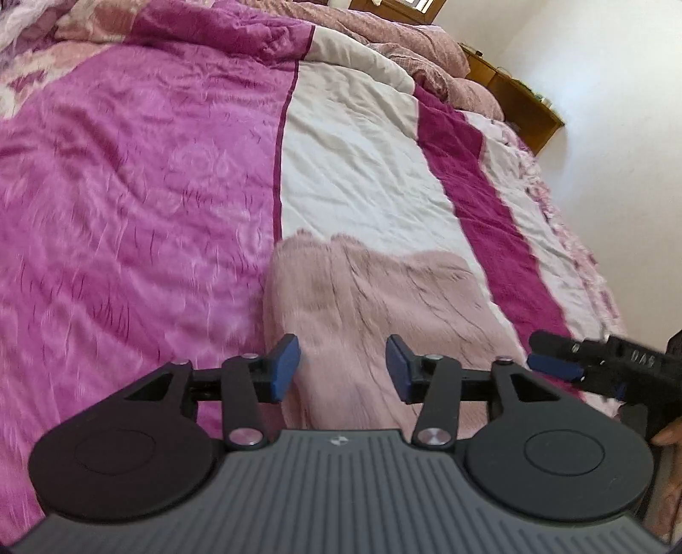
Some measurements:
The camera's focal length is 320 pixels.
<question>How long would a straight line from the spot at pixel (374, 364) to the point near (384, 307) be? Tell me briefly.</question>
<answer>I get 5.4 cm.</answer>
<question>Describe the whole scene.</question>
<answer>A black gripper with blue-tipped fingers points at a crumpled pale pink garment or cloth lying on a bed. The bed is covered with a magenta and off-white bedspread, with more pinkish fabric piled at the far end. A wooden piece of furniture stands behind it near a plain pale wall, and part of a hand holding a black device shows at the right edge.</answer>
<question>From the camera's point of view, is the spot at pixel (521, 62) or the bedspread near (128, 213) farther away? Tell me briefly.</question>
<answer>Looks like the spot at pixel (521, 62).</answer>
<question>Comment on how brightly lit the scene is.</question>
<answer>Well lit, with soft, even light.</answer>
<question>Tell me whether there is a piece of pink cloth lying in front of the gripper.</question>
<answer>Yes, there is.</answer>
